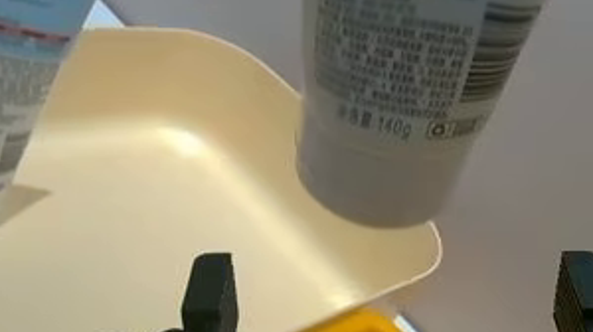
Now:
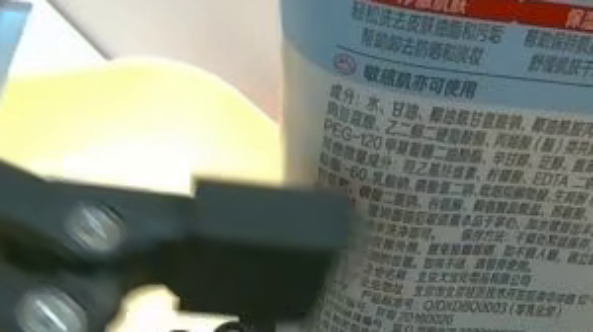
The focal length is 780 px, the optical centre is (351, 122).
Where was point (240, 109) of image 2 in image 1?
[271, 82]
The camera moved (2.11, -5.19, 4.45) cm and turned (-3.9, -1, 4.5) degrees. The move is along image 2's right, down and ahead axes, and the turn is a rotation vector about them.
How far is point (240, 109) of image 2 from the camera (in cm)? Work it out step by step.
Same point in image 1: (271, 82)
Lens distortion: small
With the camera's turn undone = (271, 82) rotated by (3.9, 1, -4.5) degrees = (279, 35)
Parallax in y = 35 - 109 = -74 px
Pixels from centre = 35 - 122 = -87 px
Depth = (focal length * move down - pixels from centre * move ahead) / parallax = (780 * (-5.19) - (-87) * 4.45) / (-74) = (-4048.2 - (-387.15)) / (-74) = -3661.05 / (-74) = 49.5 cm
